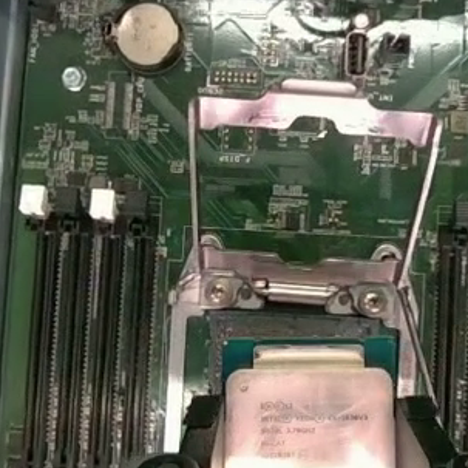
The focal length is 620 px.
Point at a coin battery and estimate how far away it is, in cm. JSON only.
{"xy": [147, 36], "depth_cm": 19.1}
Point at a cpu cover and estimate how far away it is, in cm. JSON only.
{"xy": [317, 111], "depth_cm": 14.7}
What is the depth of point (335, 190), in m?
0.192
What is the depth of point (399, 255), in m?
0.190
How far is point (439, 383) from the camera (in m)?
0.187
